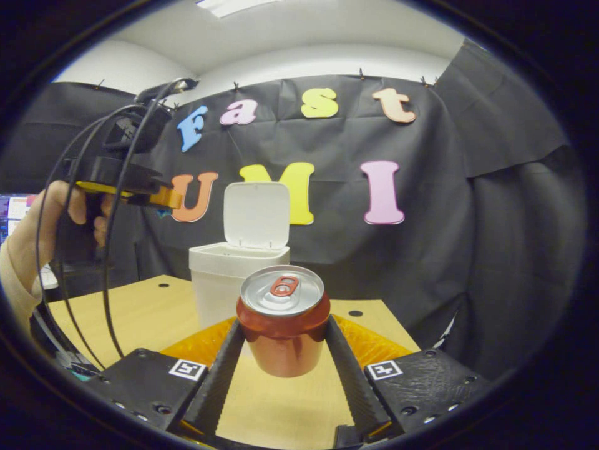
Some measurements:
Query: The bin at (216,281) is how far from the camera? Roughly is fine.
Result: 35 centimetres
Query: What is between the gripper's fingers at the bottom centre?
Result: It is a red drink can.
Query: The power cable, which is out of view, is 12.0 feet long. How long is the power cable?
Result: The power cable is 12.0 feet long.
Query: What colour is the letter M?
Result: Yellow
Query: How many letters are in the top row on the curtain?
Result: Four
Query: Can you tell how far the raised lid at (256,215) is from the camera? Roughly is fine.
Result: 54 centimetres
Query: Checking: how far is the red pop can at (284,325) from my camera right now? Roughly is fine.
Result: 10 centimetres
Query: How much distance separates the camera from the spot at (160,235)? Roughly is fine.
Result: 92 centimetres
